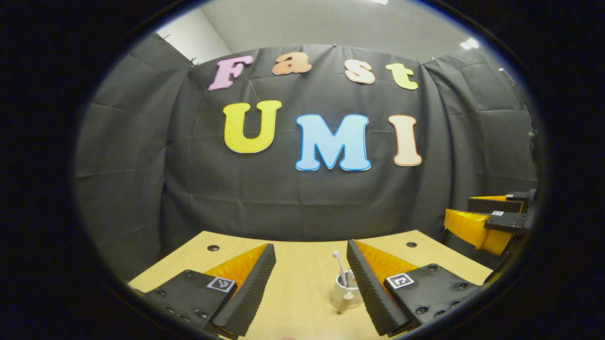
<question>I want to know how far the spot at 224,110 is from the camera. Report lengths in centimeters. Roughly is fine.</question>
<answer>approximately 62cm</answer>
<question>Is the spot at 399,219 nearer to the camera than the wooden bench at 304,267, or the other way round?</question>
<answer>the wooden bench at 304,267</answer>
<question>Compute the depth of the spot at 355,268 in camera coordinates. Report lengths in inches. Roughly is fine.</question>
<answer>approximately 4in</answer>
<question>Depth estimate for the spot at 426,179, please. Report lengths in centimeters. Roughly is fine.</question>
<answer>approximately 59cm</answer>
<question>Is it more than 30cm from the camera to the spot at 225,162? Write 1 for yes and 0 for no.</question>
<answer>1</answer>
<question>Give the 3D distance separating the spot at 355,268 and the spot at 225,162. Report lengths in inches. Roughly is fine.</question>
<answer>approximately 26in</answer>
